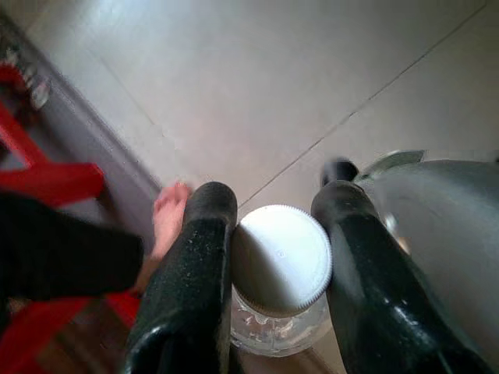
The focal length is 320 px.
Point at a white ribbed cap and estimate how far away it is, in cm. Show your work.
Location: (281, 259)
Opposite edges: (281, 206), (281, 316)
Size in pixels = 316 - 206 = 110 px
Real size ≈ 2.8 cm
Depth = focal length * real size / size in pixels = 320 * 2.8 / 110 = 8.1 cm
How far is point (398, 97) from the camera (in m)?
0.566
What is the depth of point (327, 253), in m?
0.077
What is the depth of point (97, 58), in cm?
68.4
